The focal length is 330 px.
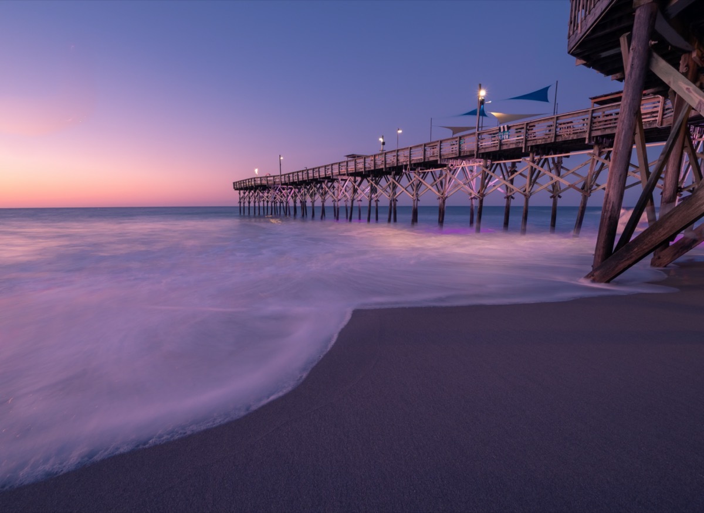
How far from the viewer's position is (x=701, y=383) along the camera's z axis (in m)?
2.18

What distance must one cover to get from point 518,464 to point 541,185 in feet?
45.4

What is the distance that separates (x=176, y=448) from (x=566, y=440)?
81.0 inches

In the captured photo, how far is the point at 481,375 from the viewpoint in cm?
236

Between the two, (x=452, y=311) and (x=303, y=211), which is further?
(x=303, y=211)

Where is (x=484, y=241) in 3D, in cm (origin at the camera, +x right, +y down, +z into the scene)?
(540, -62, 1331)

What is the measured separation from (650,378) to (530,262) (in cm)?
606

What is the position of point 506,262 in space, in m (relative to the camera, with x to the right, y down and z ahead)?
(3.72, 0.16, 7.88)

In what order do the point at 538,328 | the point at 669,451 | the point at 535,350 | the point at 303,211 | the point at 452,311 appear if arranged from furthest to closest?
the point at 303,211 → the point at 452,311 → the point at 538,328 → the point at 535,350 → the point at 669,451

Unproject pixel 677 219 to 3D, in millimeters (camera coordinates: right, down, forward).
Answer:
(3498, -397, 3516)

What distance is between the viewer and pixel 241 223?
1324 inches

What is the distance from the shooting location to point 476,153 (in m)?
15.0

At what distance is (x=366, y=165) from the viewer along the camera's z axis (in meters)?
23.7

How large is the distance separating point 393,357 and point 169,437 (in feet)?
5.34

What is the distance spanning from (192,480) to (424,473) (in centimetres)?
108

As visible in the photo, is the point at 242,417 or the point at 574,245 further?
the point at 574,245

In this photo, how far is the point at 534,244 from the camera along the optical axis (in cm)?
1188

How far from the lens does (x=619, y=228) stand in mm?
18453

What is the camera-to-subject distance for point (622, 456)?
157 cm

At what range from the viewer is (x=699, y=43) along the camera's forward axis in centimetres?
459

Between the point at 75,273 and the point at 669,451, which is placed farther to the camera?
the point at 75,273

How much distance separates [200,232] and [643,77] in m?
22.8

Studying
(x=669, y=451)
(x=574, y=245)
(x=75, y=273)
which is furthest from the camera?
(x=574, y=245)
